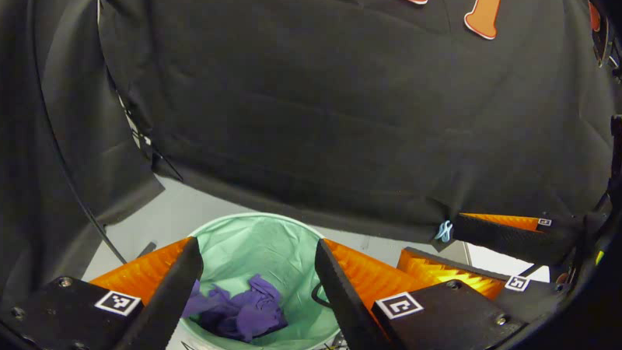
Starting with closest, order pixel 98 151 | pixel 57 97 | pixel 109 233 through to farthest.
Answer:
1. pixel 57 97
2. pixel 98 151
3. pixel 109 233

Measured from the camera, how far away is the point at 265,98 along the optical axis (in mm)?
702

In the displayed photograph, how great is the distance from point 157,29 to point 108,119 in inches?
16.70

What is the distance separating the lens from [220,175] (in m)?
0.972

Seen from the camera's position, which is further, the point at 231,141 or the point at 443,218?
the point at 443,218

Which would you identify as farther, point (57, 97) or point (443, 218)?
point (443, 218)

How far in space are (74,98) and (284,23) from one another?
71.6 centimetres

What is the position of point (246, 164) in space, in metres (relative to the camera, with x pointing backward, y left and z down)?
(-0.909, 0.239, -0.042)

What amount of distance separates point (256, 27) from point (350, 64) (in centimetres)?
28.0

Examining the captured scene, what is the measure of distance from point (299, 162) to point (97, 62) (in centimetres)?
83.2

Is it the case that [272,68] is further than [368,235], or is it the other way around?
[368,235]

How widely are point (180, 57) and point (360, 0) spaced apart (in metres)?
0.562

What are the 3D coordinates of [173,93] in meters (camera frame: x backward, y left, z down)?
(-0.697, 0.456, -0.302)

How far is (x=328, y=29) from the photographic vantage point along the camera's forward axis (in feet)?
1.769

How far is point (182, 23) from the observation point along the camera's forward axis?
0.514 meters

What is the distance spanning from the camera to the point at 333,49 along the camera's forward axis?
1.908 ft

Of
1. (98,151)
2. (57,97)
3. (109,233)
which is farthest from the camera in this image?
(109,233)

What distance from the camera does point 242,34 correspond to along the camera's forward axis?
55.0 cm

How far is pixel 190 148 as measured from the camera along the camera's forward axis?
2.872ft

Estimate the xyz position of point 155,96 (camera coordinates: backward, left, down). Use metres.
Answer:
(-0.701, 0.537, -0.302)

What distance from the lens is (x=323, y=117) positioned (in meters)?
0.743

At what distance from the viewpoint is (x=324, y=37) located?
557mm

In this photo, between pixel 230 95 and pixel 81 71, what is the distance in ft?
1.731
